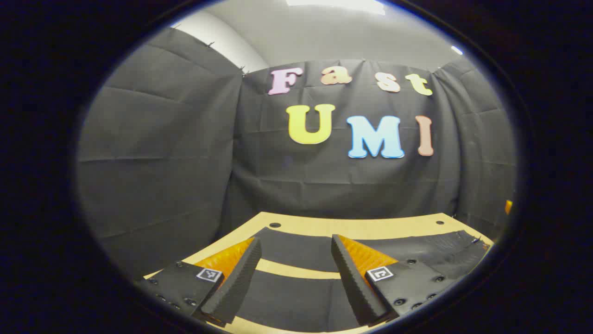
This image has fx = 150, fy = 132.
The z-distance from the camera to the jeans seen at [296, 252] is 43.4 centimeters.
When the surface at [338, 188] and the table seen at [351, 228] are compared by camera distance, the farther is the surface at [338, 188].
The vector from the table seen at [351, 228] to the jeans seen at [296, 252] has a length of 30.9 centimeters.
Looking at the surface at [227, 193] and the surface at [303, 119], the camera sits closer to the surface at [303, 119].
